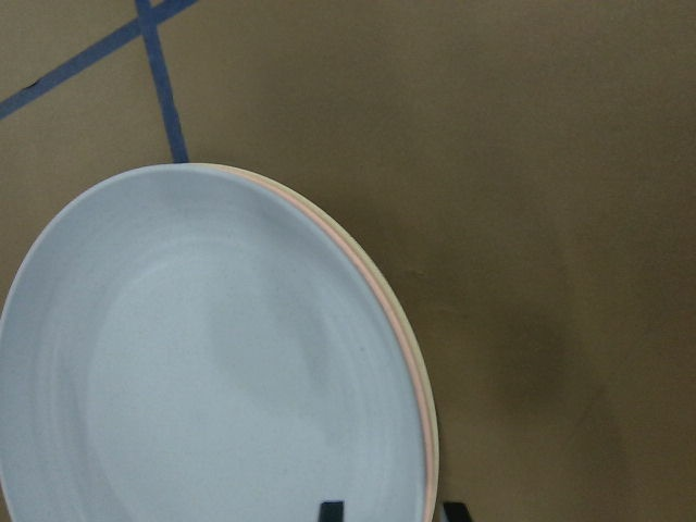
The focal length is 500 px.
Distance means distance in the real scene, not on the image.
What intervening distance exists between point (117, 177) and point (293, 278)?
0.092 meters

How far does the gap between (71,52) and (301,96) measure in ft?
0.498

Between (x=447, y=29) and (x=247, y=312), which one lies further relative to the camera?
(x=247, y=312)

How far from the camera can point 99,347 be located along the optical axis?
270 millimetres

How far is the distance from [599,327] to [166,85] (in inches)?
9.10

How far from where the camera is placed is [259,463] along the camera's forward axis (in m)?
0.234

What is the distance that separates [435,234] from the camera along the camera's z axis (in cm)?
21.0

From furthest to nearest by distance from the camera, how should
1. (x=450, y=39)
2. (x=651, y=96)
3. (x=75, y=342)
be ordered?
(x=75, y=342) → (x=450, y=39) → (x=651, y=96)

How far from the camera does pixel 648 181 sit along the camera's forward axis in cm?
18.0

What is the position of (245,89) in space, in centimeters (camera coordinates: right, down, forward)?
(-5.0, -8.1, 24.1)

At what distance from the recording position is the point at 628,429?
7.34 inches

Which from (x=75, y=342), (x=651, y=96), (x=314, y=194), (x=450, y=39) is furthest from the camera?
(x=75, y=342)

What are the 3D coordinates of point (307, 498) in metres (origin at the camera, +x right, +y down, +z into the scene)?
(-0.019, 0.107, 0.224)

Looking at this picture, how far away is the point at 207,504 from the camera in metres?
0.247

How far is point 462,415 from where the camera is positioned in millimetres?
207

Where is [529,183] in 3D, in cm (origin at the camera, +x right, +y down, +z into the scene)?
(7.0, -3.0, 19.6)

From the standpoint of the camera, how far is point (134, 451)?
0.266m

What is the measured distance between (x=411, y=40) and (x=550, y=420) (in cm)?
16.3

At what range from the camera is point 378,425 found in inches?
7.98

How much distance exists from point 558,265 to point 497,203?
0.033 meters

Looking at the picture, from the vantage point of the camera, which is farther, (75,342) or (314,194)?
(75,342)

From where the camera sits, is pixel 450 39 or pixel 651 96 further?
pixel 450 39

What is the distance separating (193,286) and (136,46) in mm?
133
